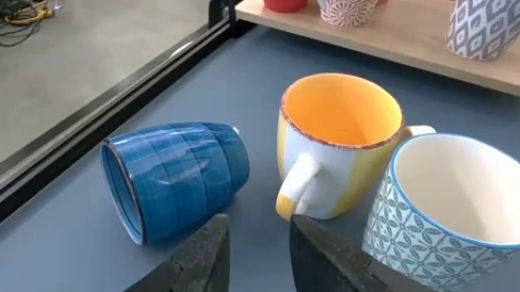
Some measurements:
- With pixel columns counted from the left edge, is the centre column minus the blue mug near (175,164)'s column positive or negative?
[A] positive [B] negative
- A
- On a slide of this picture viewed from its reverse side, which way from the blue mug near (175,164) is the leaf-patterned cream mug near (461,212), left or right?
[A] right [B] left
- B
